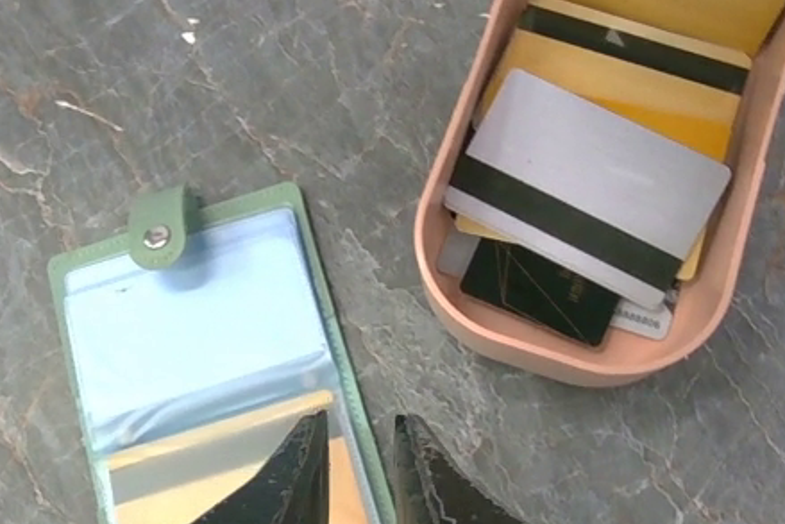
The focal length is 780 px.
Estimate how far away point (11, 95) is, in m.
0.329
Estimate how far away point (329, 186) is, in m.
0.304
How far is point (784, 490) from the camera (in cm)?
26.3
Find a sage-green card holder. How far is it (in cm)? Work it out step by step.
Position in the image: (195, 308)
Endpoints: (85, 435), (353, 380)
Size in pixels = √((353 - 85)² + (435 - 380)²) = 274 px
True size ≈ 10.0 cm
Depth = focal length × true size / size in pixels = 780 × 10.0 / 274 = 28.5 cm
